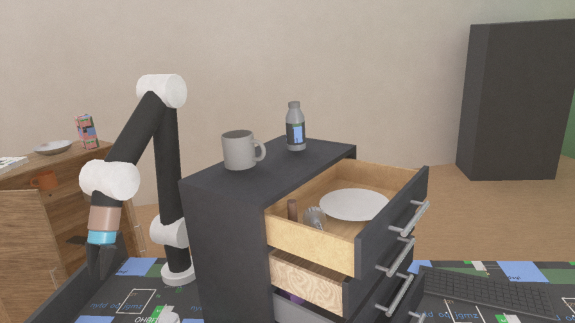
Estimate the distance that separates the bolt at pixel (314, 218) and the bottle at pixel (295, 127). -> 276 mm.
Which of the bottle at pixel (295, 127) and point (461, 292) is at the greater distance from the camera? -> Point (461, 292).
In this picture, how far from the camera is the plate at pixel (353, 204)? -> 812 mm.
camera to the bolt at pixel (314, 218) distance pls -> 705 mm.
